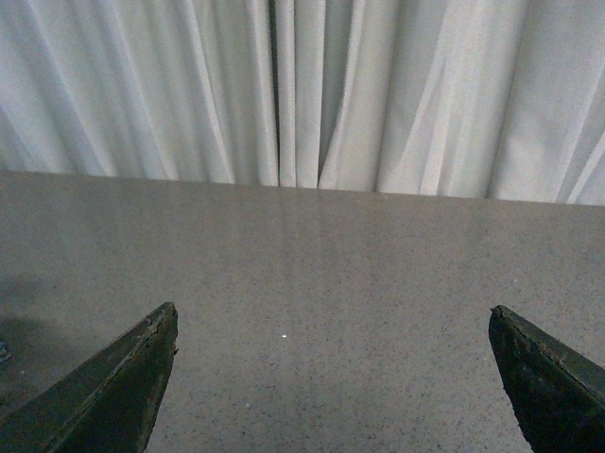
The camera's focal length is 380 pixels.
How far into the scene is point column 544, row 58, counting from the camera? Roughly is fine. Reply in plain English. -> Point column 544, row 58 appears at a camera distance of 483 mm.
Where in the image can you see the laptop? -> I can't answer that: there isn't a laptop in the photo.
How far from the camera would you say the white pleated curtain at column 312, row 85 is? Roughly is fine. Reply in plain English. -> Seen from the camera, the white pleated curtain at column 312, row 85 lies at a depth of 558 mm.
